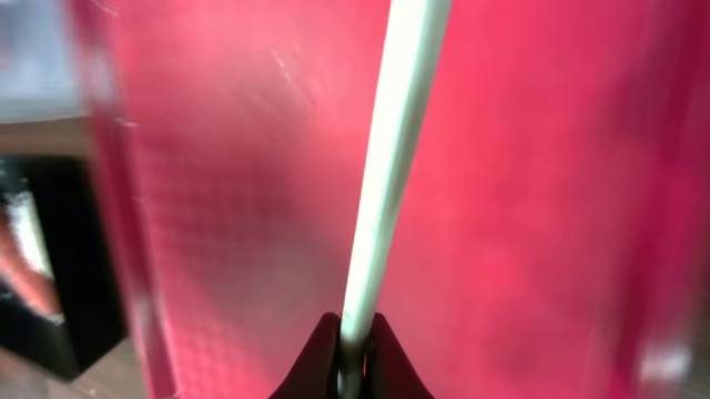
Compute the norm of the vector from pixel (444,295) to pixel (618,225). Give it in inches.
Roughly 2.9 inches in a straight line.
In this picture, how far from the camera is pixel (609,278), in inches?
Close to 5.2 inches.
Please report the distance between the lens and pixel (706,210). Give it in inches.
4.4 inches, roughly.
